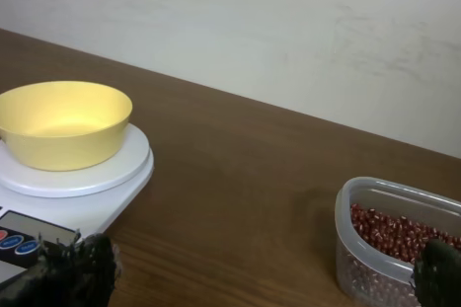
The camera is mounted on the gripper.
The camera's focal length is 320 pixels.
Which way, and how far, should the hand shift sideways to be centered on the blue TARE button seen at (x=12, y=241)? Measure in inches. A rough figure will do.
Left by 8 in

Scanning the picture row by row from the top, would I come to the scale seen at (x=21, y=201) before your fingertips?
Yes

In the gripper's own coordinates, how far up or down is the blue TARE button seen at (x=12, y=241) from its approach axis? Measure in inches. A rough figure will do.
Down by 4 in

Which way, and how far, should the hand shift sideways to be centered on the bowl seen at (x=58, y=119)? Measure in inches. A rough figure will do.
Left by 9 in

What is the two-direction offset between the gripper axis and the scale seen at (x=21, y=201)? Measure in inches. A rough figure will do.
Left by 8 in and down by 4 in

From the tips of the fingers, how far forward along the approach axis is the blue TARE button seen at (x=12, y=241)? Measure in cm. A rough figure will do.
Roughly 12 cm

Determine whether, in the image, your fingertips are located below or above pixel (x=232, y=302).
Above

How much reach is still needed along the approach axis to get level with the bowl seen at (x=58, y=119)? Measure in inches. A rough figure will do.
Roughly 10 in

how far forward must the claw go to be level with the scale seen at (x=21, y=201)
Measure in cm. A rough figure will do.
Roughly 15 cm

